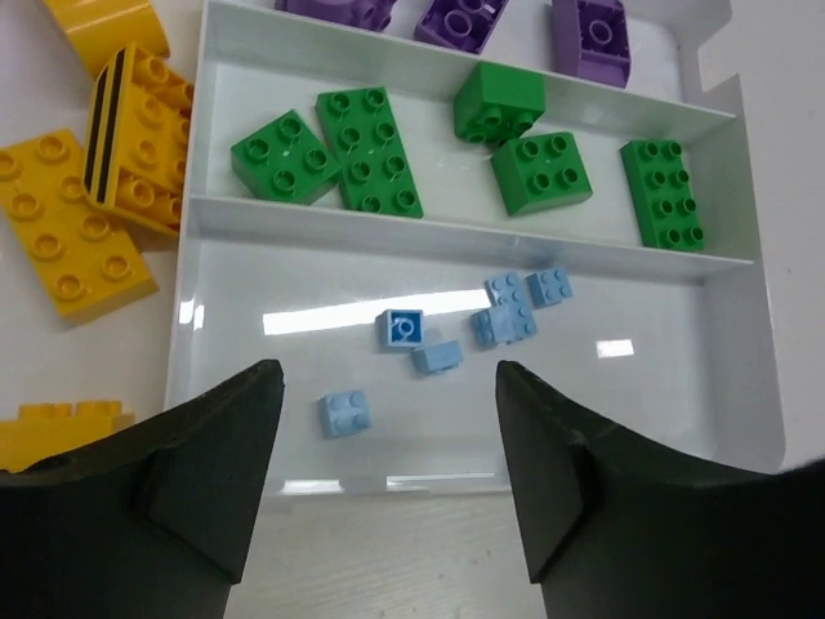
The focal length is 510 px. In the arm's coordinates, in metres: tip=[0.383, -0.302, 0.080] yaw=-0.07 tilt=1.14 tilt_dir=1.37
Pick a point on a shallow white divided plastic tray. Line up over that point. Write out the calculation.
Shallow white divided plastic tray: at (285, 283)
Going straight down, the gripper lands at: (358, 389)
Offset right in the image ≈ -0.032 m
Offset up in the image ≈ 0.044 m
Image right, in the arm's axes = (cos(yaw), sin(yaw)) = (cos(-0.07), sin(-0.07)) = (0.998, -0.070)
Image up, in the arm's axes = (-sin(yaw), cos(yaw)) = (0.070, 0.998)
Move = offset right × image right + offset up × image up = -0.032 × (0.998, -0.070) + 0.044 × (0.070, 0.998) = (-0.029, 0.046) m
Target = tip + move = (0.383, -0.302) + (-0.029, 0.046) = (0.354, -0.256) m
Distance to move = √((-0.029)² + 0.046²) = 0.054 m
Lined up before moving (within 0.02 m)? 0.054 ≥ 0.02, so no
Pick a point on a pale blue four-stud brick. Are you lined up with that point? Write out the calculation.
Pale blue four-stud brick: at (548, 284)
Going straight down, the gripper lands at: (358, 389)
Offset right in the image ≈ 0.087 m
Offset up in the image ≈ 0.050 m
Image right, in the arm's axes = (cos(yaw), sin(yaw)) = (cos(-0.07), sin(-0.07)) = (0.998, -0.070)
Image up, in the arm's axes = (-sin(yaw), cos(yaw)) = (0.070, 0.998)
Move = offset right × image right + offset up × image up = 0.087 × (0.998, -0.070) + 0.050 × (0.070, 0.998) = (0.090, 0.044) m
Target = tip + move = (0.383, -0.302) + (0.090, 0.044) = (0.473, -0.258) m
Distance to move = √(0.090² + 0.044²) = 0.100 m
Lined up (within 0.02 m)? 0.100 ≥ 0.02, so no
